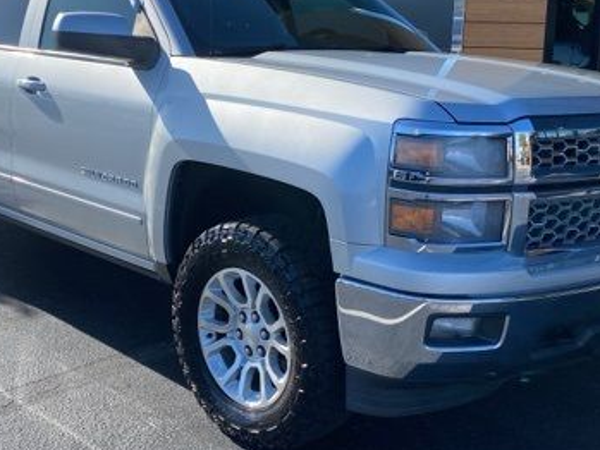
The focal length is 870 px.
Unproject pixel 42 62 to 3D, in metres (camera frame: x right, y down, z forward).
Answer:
(-1.31, -0.82, 4.32)

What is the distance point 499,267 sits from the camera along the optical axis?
2.82 metres

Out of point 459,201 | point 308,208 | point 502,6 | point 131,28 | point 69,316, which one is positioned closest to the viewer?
point 459,201

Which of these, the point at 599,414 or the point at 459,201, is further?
the point at 599,414

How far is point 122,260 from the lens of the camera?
158 inches

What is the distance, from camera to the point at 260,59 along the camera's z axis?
3624 millimetres

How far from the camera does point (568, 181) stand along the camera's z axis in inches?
117

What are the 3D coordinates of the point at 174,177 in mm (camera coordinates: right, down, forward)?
(-523, -198, 3594)

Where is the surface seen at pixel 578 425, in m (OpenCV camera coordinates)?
(1.21, 0.86, 3.86)

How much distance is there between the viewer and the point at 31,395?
12.6 feet

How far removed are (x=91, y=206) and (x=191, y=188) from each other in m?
0.66

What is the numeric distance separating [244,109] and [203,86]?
279 millimetres

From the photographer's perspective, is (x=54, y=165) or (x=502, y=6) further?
(x=502, y=6)

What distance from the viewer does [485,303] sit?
2775 mm

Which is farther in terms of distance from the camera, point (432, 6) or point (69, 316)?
point (432, 6)

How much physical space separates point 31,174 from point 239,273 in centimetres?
158

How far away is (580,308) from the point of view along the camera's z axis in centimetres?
301

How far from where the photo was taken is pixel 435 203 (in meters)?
2.81

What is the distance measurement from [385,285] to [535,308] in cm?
49

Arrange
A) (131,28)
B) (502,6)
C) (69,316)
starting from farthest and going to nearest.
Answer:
(502,6), (69,316), (131,28)

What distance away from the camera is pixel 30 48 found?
176 inches

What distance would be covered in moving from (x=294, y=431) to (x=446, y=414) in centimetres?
99

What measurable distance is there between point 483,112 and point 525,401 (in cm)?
176
